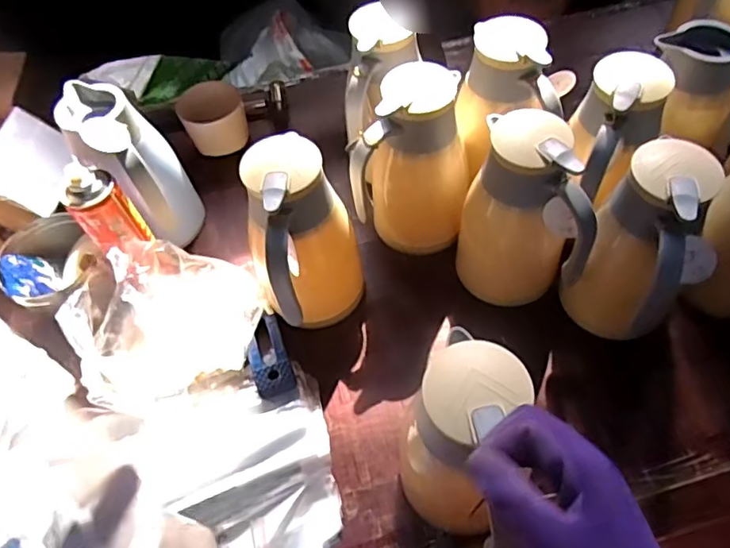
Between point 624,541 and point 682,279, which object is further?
point 682,279

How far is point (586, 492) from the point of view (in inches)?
11.37

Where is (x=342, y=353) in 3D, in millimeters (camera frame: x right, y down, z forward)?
(-30, 106, 750)

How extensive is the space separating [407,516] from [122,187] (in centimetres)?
52.9

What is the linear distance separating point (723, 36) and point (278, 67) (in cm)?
88.5

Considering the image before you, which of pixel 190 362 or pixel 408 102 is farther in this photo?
pixel 190 362

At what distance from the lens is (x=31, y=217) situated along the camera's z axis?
0.802 m

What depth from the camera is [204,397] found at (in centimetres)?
71.1

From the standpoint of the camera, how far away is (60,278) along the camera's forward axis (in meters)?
0.820

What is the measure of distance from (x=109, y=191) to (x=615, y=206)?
59.0 centimetres

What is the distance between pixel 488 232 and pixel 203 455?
1.470ft

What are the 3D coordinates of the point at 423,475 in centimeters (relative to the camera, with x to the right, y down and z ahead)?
(5.7, 19.5, 53.7)

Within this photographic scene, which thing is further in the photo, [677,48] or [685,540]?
[677,48]

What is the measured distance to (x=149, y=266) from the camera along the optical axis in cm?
67.6

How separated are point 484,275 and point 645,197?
226 mm

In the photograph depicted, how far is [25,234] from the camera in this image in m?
0.795

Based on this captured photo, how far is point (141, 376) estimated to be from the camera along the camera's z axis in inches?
27.66

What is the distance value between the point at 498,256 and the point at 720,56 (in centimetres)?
39.8

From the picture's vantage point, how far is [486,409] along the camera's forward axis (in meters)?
0.429

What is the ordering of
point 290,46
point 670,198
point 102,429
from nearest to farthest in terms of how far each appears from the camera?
1. point 670,198
2. point 102,429
3. point 290,46

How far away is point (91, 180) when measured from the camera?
2.171 ft

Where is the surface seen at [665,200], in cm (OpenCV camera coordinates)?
(29.9, -7.3, 54.2)

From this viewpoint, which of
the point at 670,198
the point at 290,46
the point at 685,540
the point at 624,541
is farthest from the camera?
the point at 290,46
